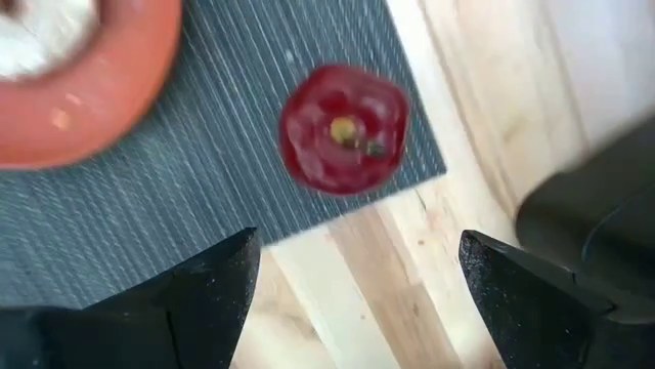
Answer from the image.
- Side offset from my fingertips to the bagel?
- Left 163 mm.
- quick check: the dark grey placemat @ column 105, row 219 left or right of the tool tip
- Left.
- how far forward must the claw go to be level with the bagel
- 100 mm.
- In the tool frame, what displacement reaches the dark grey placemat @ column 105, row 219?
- Left 161 mm, down 41 mm, forward 101 mm.
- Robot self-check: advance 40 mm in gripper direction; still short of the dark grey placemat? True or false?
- True.
